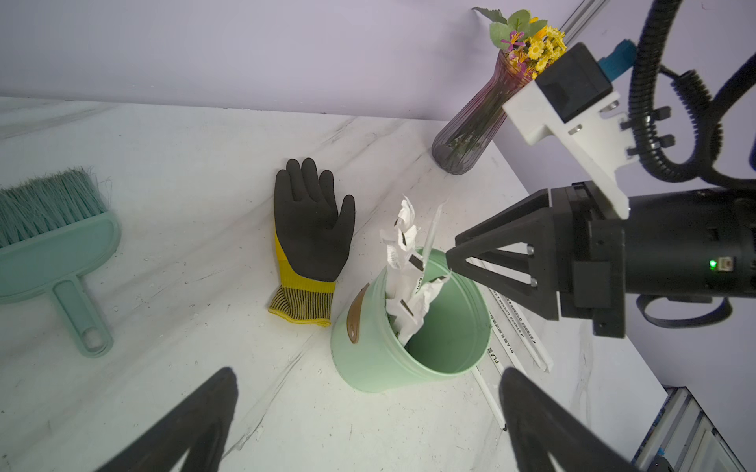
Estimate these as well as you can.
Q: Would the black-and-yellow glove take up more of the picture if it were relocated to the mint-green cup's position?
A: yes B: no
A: A: yes
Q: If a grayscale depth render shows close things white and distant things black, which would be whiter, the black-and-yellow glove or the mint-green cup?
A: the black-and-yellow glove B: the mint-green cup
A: B: the mint-green cup
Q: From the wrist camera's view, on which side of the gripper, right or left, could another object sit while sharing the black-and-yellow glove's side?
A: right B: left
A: B: left
